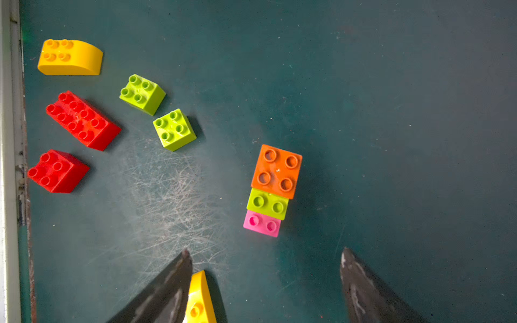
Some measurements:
**What forward distance along the gripper's axis separates the fingertips from the yellow brick at pixel column 67, row 57?
[A] 18.2 cm
[B] 9.0 cm**
A

**What forward distance along the gripper's axis separates the fingertips from the orange square at pixel column 277, row 171?
[A] 10.4 cm
[B] 5.6 cm
[C] 19.1 cm
[D] 3.1 cm**
B

**Find the left/right offset of the orange square at pixel column 277, row 171 relative to the tips of the gripper. I need it in centimetres.**
right 1.2 cm

**For the fingers to point straight at the yellow brick at pixel column 67, row 57, how much horizontal and vertical travel is needed?
[A] left 23.6 cm; up 9.2 cm
[B] right 23.6 cm; down 9.2 cm
[C] right 23.6 cm; up 9.2 cm
[D] left 23.6 cm; down 9.2 cm**
A

